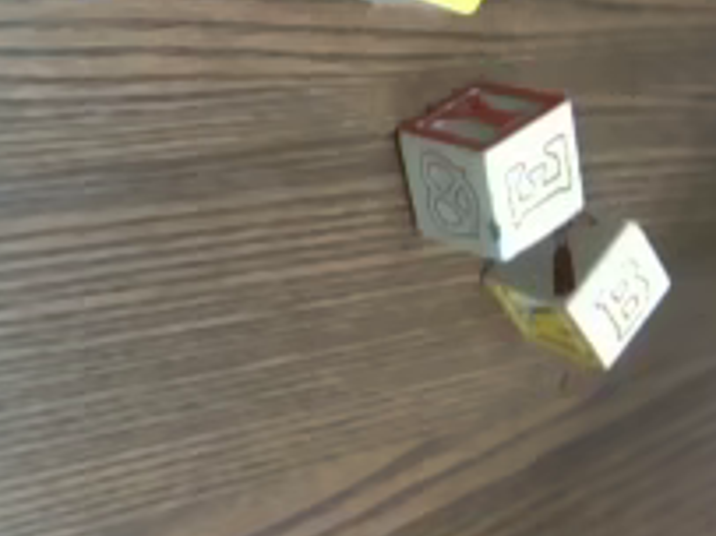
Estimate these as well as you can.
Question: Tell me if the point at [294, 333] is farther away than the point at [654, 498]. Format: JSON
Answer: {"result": false}

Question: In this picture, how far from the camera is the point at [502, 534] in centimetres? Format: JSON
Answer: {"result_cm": 37.5}

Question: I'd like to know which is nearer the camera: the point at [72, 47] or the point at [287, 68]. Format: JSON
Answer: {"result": "point at [72, 47]"}

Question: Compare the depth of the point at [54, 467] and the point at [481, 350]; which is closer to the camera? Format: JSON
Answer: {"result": "point at [54, 467]"}

